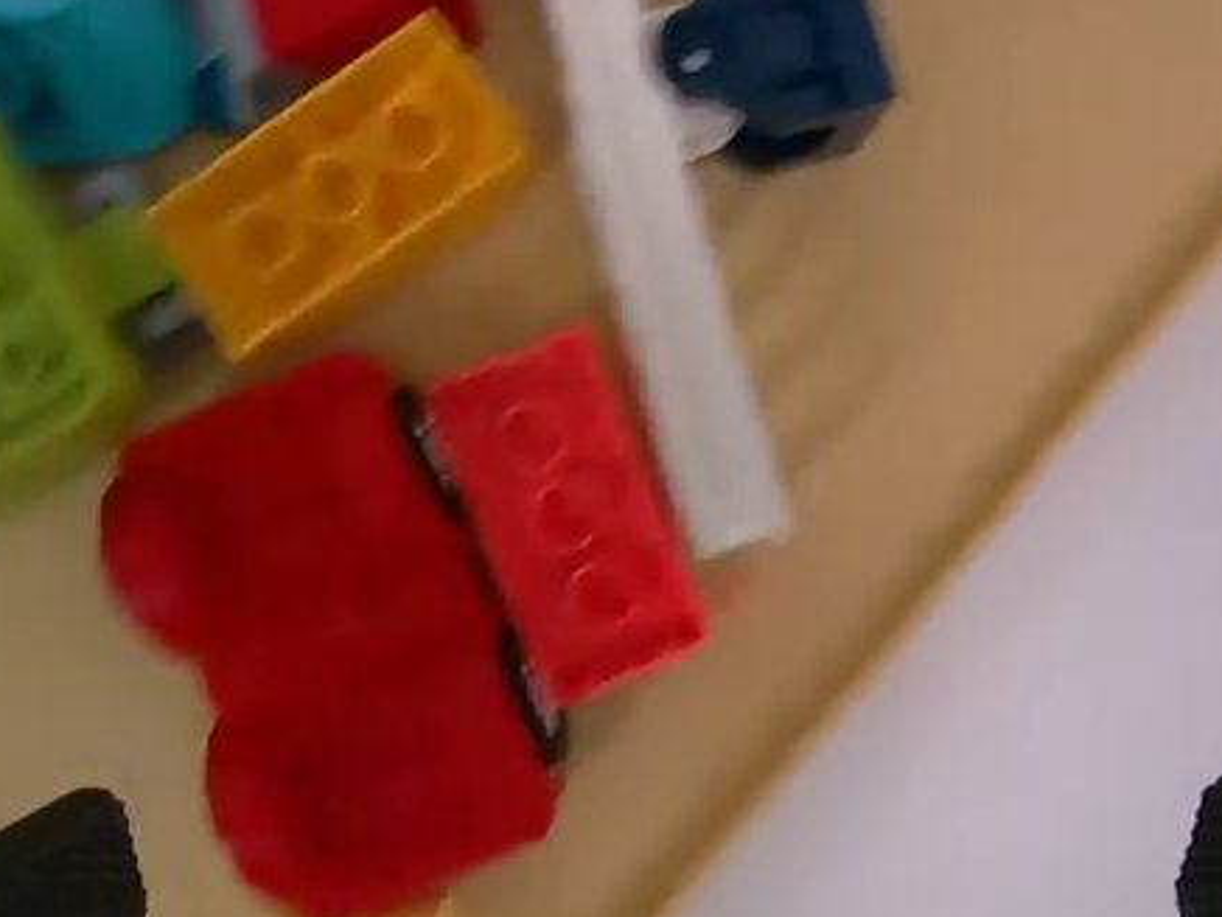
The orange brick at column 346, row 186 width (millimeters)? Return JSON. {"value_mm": 34}
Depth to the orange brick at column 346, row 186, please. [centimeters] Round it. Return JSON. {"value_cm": 19}
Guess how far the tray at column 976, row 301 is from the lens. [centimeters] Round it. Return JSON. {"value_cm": 21}
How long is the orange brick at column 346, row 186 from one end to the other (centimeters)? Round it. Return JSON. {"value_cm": 6}
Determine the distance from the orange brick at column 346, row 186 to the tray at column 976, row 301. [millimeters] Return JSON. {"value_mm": 120}
